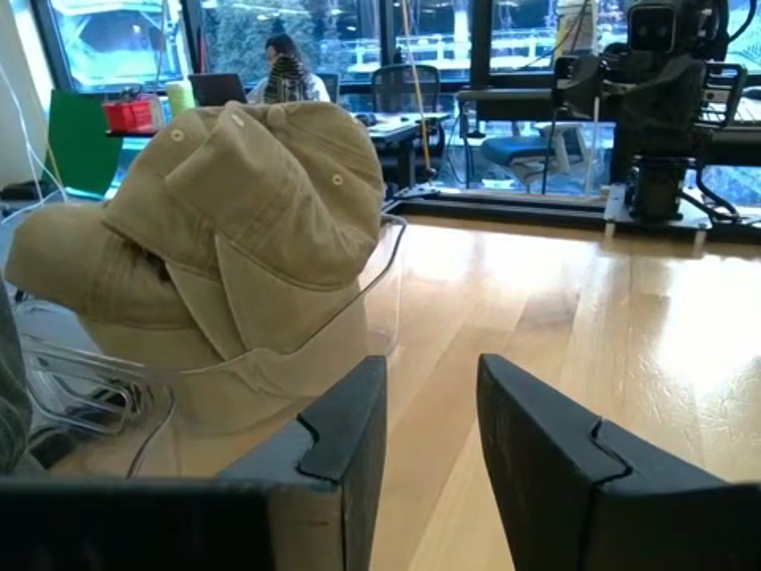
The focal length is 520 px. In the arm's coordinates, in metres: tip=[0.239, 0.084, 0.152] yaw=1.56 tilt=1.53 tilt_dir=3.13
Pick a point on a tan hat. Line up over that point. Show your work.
Tan hat: pixel (233, 206)
Going straight down, the gripper lands: below the image
Gap right in the image ≈ -0.101 m
Gap up in the image ≈ 0.201 m
Image right, in the arm's axes = (cos(yaw), sin(yaw)) = (cos(1.56), sin(1.56)) = (0.011, 1.000)
Image up, in the arm's axes = (-sin(yaw), cos(yaw)) = (-1.000, 0.011)
Move = gap right * image right + gap up * image up = -0.101 * (0.011, 1.000) + 0.201 * (-1.000, 0.011) = (-0.202, -0.099) m
Goal = tip + move = (0.239, 0.084) + (-0.202, -0.099) = (0.037, -0.015) m
Distance to move = sqrt((-0.202)^2 + (-0.099)^2) = 0.225 m
Lined up to begin with (within 0.02 m)? 0.225 >= 0.02, so no
